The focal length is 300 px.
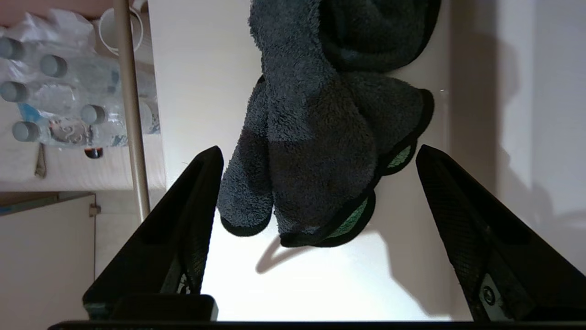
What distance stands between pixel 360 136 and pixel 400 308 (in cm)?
14.9

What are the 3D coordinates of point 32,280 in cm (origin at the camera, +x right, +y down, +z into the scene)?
(-85.7, 36.4, 96.9)

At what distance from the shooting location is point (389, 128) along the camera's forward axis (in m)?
0.178

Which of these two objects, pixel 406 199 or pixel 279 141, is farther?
pixel 406 199

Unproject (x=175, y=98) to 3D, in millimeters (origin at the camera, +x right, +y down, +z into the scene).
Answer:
(-103, -61, 257)

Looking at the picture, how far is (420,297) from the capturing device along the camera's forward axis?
0.746 ft

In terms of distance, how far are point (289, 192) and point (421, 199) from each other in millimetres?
109

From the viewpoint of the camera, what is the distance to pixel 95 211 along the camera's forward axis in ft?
4.061

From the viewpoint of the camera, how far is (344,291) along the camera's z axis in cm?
23.9

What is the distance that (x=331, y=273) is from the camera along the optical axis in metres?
0.241

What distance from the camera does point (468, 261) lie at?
0.093m

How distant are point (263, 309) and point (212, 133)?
0.512 feet

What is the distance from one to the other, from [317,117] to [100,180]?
0.795m

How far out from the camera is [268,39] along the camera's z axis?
0.461 ft

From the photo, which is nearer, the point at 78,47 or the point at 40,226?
the point at 78,47

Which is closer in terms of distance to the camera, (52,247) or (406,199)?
(406,199)

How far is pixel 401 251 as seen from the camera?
0.750ft

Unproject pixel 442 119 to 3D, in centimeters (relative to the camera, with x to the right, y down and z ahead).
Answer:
(10.6, -3.5, 21.2)

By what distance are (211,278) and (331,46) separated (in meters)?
0.213

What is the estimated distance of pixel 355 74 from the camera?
174 millimetres

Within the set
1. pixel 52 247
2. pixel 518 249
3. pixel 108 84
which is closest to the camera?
pixel 518 249

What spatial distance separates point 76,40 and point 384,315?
725 millimetres

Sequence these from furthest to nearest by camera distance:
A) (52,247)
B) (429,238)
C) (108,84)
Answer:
1. (52,247)
2. (108,84)
3. (429,238)
